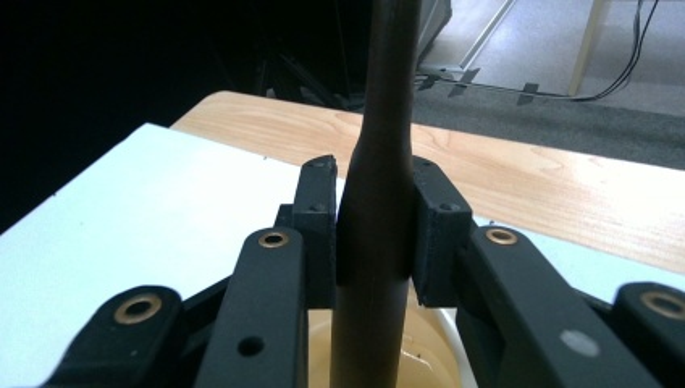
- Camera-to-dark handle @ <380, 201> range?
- 8.5 cm
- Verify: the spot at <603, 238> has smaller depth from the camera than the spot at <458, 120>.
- Yes
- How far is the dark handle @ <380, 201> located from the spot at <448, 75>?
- 161.3 cm
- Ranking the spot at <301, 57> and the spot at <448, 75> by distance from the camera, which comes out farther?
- The spot at <448, 75>
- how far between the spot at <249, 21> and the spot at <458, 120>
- 82.8 cm
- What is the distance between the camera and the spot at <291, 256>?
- 7.1 cm
